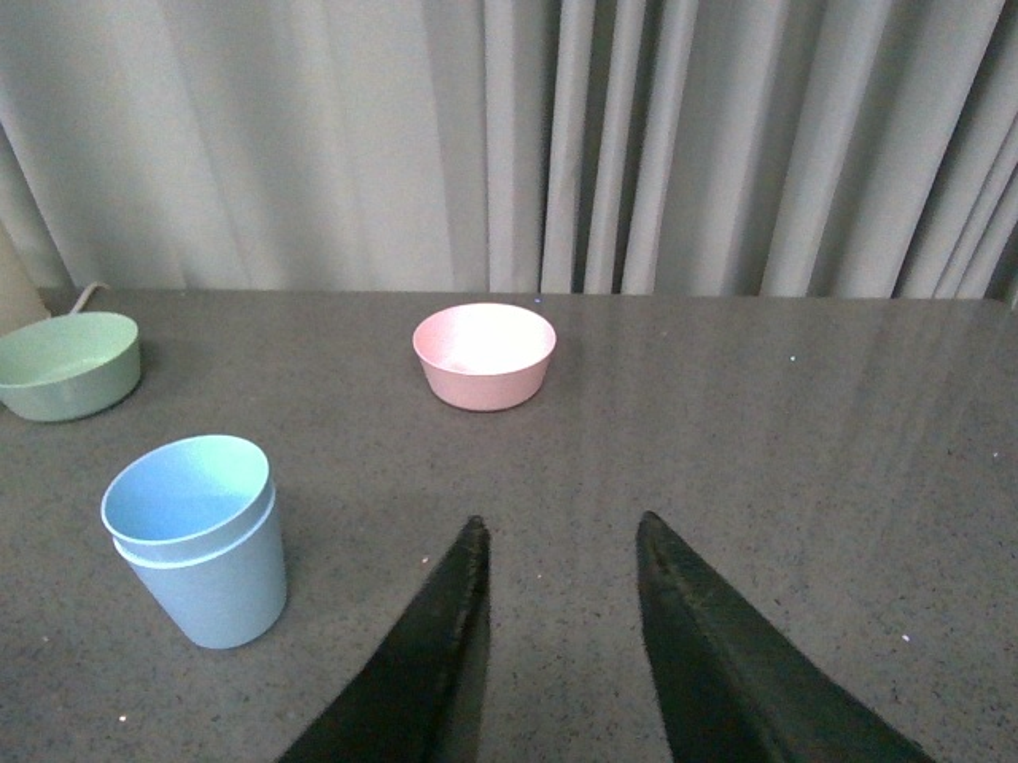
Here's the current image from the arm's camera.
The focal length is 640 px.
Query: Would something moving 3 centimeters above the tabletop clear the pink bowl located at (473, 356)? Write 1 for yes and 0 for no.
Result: 0
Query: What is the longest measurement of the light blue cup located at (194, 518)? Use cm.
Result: 11.4
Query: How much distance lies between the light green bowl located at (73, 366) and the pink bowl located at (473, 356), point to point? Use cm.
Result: 37.1
